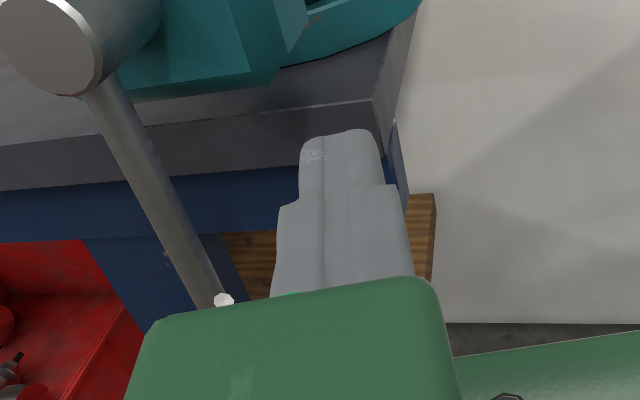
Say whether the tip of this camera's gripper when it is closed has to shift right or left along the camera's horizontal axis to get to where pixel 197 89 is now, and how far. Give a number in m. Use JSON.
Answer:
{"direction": "left", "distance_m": 0.050}

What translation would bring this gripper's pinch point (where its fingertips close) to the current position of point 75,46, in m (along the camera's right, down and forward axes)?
(-0.069, -0.031, -0.019)

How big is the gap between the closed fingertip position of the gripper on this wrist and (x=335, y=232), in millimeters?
45

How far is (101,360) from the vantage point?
70.5 cm

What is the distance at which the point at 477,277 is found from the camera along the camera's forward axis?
1.125 meters

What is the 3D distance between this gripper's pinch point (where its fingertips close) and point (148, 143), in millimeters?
63

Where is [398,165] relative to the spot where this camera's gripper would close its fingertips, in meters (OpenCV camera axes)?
(0.032, -0.010, 0.118)

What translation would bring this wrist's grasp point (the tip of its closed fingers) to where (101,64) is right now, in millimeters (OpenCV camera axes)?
(-64, -28, -15)

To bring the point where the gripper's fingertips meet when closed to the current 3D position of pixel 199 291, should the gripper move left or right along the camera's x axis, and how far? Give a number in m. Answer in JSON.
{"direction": "left", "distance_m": 0.051}

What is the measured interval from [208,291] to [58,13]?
0.350ft

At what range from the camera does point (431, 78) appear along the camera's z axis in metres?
0.880

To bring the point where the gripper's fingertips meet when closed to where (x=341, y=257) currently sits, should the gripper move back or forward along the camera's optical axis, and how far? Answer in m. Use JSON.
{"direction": "back", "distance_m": 0.049}

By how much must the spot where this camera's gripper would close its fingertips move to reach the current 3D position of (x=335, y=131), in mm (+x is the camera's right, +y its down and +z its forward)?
(-1, -23, 85)

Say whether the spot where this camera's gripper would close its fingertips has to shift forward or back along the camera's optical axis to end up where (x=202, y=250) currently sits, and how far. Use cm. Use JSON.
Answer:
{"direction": "forward", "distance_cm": 4.0}

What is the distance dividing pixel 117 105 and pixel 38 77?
0.021m

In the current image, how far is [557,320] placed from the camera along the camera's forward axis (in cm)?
115.2

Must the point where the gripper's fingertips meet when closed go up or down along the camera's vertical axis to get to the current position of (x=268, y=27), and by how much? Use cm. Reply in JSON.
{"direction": "up", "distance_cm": 4.7}

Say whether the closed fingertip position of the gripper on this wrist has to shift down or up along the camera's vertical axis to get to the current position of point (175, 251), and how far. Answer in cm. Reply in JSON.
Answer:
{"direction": "down", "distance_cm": 2.5}

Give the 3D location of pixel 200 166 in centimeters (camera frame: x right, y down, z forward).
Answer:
(-5.9, -1.7, 27.3)
